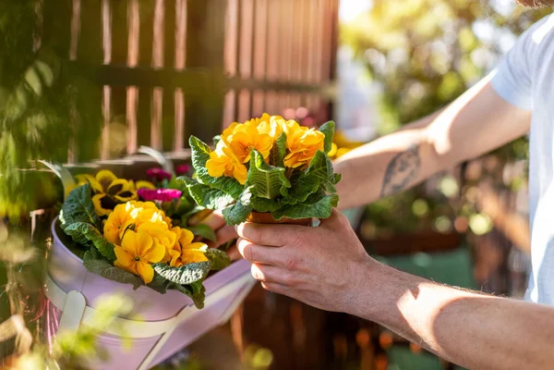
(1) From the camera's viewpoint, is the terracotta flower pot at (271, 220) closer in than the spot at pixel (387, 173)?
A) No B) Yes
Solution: B
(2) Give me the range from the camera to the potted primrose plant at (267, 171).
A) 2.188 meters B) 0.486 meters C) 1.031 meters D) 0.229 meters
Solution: C
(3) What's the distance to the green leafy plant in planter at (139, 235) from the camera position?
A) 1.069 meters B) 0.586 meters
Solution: A
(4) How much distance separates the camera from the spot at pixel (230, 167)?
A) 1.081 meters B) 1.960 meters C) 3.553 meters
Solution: A
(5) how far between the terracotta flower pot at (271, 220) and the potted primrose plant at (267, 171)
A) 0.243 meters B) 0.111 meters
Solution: B
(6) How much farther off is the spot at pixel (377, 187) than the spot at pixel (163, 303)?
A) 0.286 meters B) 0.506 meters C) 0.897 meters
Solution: B
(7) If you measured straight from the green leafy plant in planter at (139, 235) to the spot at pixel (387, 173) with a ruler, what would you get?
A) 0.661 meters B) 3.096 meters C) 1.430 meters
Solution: A
